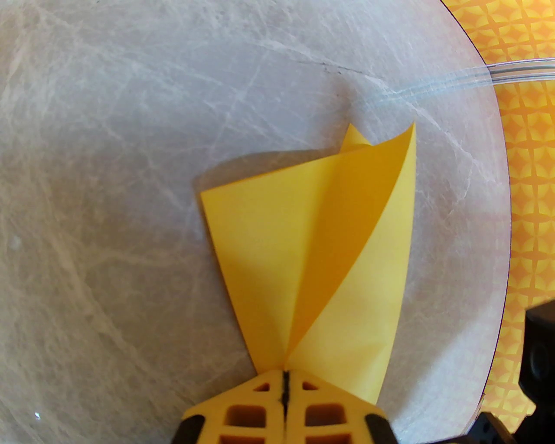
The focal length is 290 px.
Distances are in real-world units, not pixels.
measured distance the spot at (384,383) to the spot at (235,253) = 4.7 inches
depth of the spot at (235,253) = 3.2 inches
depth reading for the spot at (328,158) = 3.8 inches
